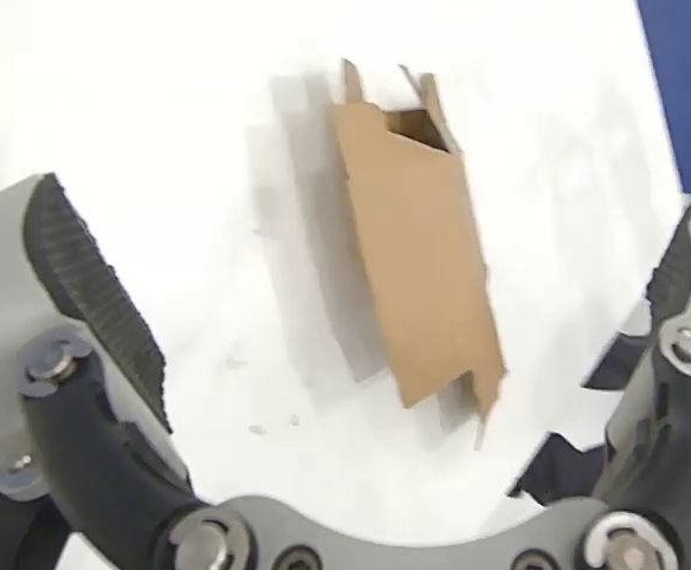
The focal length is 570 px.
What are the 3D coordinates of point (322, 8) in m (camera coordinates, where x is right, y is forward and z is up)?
(-0.015, 0.305, 0.156)

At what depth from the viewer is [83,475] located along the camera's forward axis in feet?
0.254

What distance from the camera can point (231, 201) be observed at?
272mm

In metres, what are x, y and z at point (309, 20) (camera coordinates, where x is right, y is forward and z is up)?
(-0.021, 0.298, 0.145)

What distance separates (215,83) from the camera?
264mm

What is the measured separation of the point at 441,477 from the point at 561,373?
16.3cm

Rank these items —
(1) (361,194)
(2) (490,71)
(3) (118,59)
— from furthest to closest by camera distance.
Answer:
(2) (490,71) → (1) (361,194) → (3) (118,59)

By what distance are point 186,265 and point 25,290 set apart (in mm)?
170

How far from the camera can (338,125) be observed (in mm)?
259

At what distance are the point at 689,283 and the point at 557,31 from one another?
0.477 m

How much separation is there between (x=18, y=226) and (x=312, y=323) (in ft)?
0.709

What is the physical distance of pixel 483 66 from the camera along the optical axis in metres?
0.407

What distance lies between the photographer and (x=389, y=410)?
0.344 m

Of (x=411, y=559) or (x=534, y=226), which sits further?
(x=534, y=226)

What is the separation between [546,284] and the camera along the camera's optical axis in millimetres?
461

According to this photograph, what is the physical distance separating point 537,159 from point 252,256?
287 millimetres

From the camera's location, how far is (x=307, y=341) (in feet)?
0.993

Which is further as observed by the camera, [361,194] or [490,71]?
[490,71]

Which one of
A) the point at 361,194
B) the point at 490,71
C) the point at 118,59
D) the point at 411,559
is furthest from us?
the point at 490,71

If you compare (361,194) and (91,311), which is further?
(361,194)

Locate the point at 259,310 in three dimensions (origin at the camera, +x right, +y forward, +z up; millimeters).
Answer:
(-41, 285, -11)

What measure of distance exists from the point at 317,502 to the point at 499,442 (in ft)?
0.529

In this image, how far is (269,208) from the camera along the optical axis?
286 millimetres
